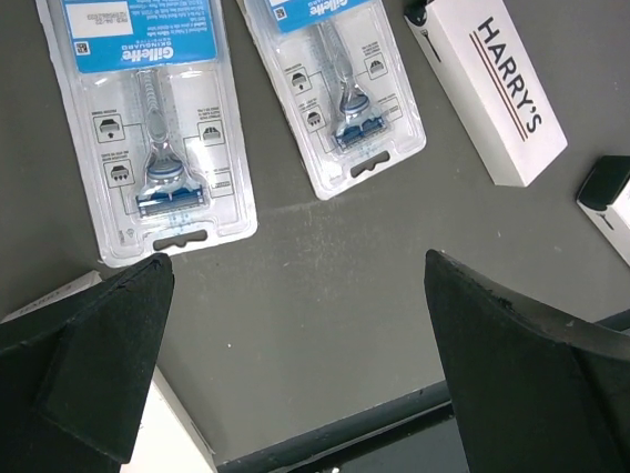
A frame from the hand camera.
Input: Suppose a hand presses on the camera-view left side of the blister pack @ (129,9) and shoves it sideways; will the blister pack go away from the gripper or toward the gripper?
a) toward the gripper b) away from the gripper
Output: a) toward the gripper
Input: Would it be wrong to say the gripper is to the left of the blister pack in the wrist camera image?
a) no b) yes
Output: b) yes
